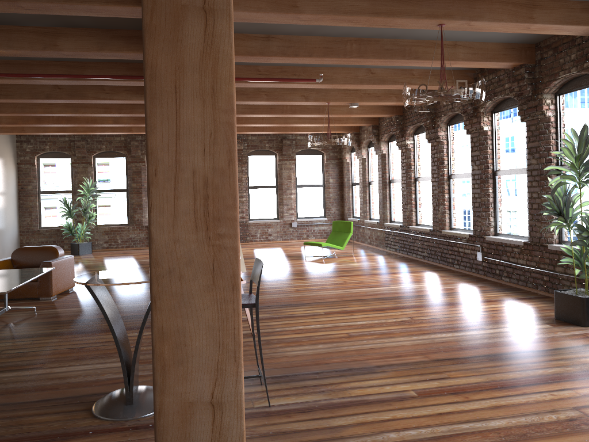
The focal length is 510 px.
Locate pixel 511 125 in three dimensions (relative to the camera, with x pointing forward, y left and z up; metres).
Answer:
(7.81, -3.33, 1.10)

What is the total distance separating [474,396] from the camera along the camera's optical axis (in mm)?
3570

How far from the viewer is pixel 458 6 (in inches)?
199

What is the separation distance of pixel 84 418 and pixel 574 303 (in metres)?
4.76

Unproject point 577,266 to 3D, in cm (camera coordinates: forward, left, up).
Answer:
(629, -349, -86)

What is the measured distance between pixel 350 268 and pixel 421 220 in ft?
7.15

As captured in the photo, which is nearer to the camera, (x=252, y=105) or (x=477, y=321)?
(x=477, y=321)

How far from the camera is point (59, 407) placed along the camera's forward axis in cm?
358

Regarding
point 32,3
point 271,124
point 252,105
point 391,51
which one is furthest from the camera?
point 271,124

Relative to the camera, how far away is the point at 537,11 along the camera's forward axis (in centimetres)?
523

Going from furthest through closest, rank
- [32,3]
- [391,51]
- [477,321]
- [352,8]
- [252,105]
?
[252,105] → [391,51] → [477,321] → [352,8] → [32,3]

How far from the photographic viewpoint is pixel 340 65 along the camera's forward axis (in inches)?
306

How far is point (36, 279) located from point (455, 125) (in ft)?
24.6

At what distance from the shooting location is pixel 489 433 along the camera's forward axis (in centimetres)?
303

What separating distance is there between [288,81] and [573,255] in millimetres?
4133

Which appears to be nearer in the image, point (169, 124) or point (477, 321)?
point (169, 124)

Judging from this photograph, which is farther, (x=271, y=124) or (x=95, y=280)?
(x=271, y=124)

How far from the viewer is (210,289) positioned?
167cm

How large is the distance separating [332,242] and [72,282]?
582 cm

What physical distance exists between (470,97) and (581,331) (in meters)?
2.60

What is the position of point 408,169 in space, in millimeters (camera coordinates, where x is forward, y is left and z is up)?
(11168, -2502, 612)

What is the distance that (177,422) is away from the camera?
5.41 ft

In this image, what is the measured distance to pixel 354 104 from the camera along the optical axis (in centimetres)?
949
